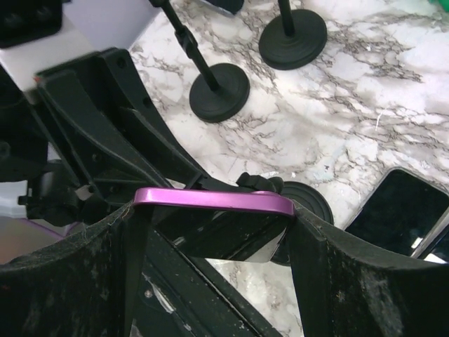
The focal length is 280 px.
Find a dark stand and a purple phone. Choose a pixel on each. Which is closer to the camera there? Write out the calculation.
Dark stand: pixel (293, 38), depth ≈ 44.0 cm
Purple phone: pixel (234, 226), depth ≈ 12.9 cm
Depths: 12.9 < 44.0
Closer to the camera: purple phone
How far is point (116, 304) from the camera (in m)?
0.102
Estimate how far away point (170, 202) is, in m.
0.109
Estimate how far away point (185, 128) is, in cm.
49.6
